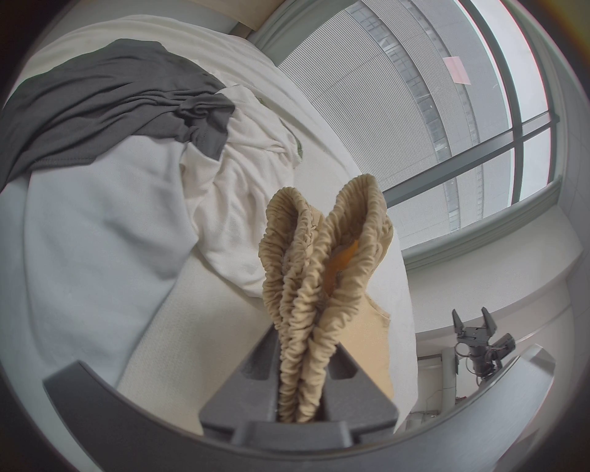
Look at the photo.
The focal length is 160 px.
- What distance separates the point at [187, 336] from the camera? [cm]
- I'd estimate 9.4 centimeters.
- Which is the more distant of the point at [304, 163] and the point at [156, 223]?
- Probably the point at [304, 163].
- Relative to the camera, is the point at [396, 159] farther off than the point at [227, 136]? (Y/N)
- Y
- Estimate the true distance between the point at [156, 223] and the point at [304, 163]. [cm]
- It's about 31.6 centimeters.
